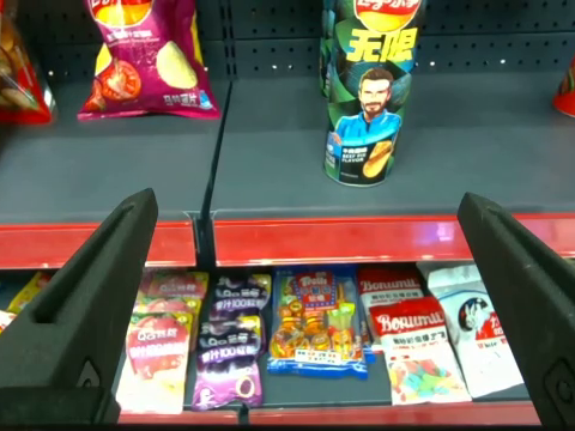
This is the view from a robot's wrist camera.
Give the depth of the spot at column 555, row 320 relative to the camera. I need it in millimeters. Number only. 82
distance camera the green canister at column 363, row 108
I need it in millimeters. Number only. 308
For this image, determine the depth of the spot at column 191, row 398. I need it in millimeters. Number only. 594
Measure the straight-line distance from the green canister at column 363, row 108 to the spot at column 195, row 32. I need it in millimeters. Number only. 274
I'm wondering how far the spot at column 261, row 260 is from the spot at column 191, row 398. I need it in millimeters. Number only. 379
